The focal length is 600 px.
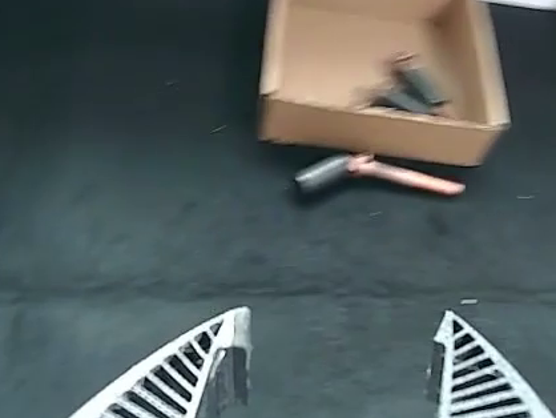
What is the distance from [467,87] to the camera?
42.9 centimetres

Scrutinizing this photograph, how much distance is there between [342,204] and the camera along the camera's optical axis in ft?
1.222

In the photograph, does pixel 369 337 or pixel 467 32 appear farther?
pixel 467 32

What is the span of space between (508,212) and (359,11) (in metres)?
0.204

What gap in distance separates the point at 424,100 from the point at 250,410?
24.5 centimetres

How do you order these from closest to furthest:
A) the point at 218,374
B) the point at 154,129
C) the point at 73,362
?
the point at 218,374
the point at 73,362
the point at 154,129

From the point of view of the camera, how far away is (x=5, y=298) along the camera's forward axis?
314 millimetres

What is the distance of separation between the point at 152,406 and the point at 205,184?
27.9 cm

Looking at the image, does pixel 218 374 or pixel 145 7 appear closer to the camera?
pixel 218 374

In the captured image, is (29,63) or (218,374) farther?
(29,63)

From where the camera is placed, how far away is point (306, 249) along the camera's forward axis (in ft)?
1.147

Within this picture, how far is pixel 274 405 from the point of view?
0.292 meters

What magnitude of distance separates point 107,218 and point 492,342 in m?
0.228

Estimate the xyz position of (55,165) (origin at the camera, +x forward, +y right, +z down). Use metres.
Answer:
(0.367, -0.132, -0.025)

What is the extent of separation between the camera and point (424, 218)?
1.220 ft

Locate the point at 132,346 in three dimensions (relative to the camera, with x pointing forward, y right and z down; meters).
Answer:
(0.304, -0.073, 0.070)

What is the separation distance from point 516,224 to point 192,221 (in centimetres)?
20.4

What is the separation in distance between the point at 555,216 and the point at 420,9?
0.200 meters

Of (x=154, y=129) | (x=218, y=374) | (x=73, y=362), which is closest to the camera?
(x=218, y=374)

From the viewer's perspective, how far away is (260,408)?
291 millimetres

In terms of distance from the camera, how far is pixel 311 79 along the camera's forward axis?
429 millimetres

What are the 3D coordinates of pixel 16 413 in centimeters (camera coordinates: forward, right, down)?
(28.0, -12.1, 9.4)

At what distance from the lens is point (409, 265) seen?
350 mm
